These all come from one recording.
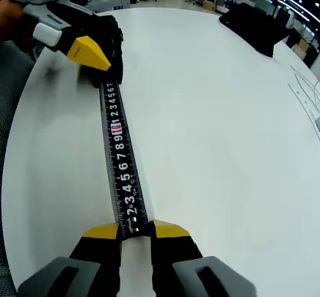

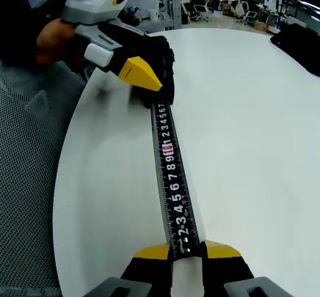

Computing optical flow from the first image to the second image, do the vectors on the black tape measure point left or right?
right
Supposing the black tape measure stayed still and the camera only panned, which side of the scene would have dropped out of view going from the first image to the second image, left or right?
right
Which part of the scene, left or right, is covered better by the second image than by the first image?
left
